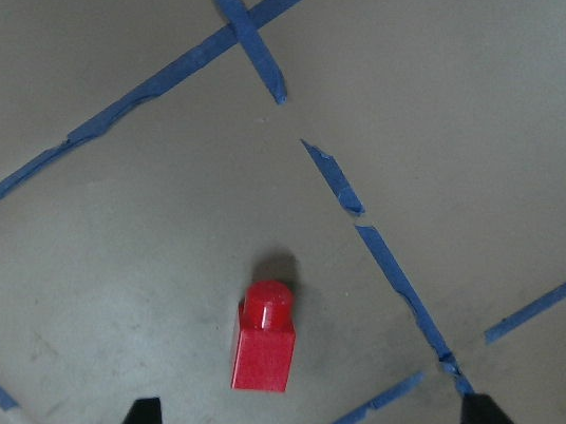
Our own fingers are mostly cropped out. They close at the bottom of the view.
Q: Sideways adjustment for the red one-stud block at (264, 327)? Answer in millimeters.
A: That's 17 millimeters left.
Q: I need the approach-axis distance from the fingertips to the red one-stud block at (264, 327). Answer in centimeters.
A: Around 9.9 centimeters forward.
